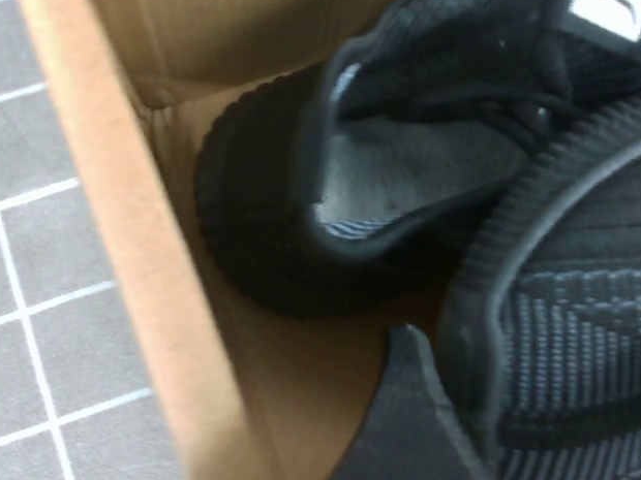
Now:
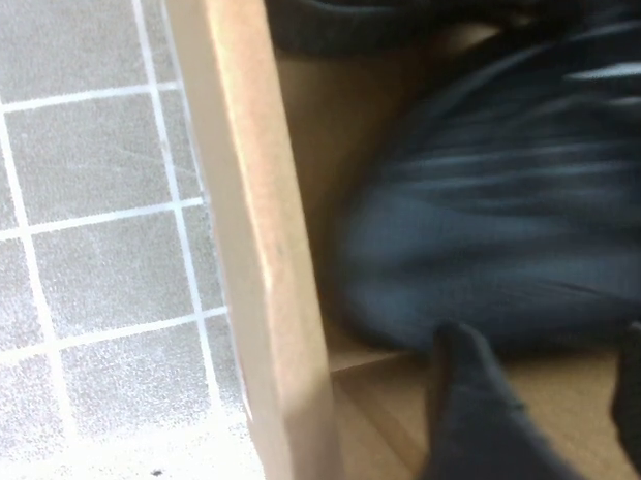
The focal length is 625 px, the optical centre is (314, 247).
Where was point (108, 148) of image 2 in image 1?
[154, 442]
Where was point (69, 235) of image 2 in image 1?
out of view
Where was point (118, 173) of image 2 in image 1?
[166, 466]
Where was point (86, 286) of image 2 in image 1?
out of view
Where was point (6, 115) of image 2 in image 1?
[60, 429]
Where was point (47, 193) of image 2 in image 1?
out of view
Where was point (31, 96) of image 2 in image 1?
[81, 406]
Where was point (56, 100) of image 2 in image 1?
[104, 406]
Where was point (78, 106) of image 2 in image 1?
[124, 408]
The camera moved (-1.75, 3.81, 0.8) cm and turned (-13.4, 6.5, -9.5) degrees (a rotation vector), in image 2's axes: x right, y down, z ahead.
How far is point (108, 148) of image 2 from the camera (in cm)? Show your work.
Match in image 1: (154, 442)
Lens distortion: small
Without the rotation = (154, 442) rotated by (13.4, -6.5, 9.5) degrees = (66, 260)
Parallax in y = 260 − 148 = 112 px
Pixels from centre = 260 − 247 = 13 px
Depth = (focal length × move down − pixels from centre × move ahead) / parallax = (625 × 3.81 − 13 × 0.8) / 112 = (2381.25 − 10.4) / 112 = 2370.85 / 112 = 21.2 cm
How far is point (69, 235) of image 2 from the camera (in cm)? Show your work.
Match in image 1: out of view, so can't triangulate
Depth ≈ 21.2 cm
